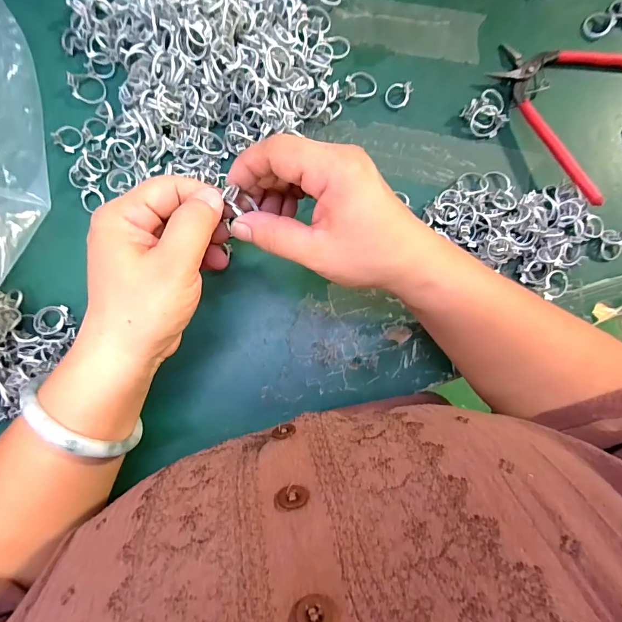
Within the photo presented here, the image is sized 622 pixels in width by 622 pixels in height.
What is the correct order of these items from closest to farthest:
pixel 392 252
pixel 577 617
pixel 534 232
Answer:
pixel 577 617
pixel 392 252
pixel 534 232

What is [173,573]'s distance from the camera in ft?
0.450

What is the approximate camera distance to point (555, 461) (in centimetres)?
17.5

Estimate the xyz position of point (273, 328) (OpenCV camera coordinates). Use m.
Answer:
(-0.030, 0.015, 0.308)

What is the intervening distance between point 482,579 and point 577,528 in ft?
0.140

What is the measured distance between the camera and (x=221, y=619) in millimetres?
124

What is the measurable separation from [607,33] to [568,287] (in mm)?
218

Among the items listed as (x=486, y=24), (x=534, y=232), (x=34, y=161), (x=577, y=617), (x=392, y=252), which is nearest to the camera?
(x=577, y=617)

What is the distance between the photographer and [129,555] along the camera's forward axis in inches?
5.79

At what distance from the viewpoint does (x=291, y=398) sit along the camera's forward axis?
11.81 inches

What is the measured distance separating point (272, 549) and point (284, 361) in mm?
169

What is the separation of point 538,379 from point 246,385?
7.88 inches

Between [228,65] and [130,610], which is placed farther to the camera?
[228,65]

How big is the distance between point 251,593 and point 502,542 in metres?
0.093

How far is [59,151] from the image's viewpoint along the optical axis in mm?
313

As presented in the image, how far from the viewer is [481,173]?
13.01 inches

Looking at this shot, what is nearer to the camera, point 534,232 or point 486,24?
point 534,232

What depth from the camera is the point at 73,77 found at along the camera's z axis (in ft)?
1.036

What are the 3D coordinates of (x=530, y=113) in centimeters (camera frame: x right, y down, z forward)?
(17.1, -15.3, 32.3)

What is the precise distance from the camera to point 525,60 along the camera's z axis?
338 mm

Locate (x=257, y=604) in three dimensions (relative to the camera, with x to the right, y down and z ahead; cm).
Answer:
(-1.9, 10.2, 12.8)

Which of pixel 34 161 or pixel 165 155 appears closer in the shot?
pixel 34 161

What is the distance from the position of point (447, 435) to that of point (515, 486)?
0.035 metres
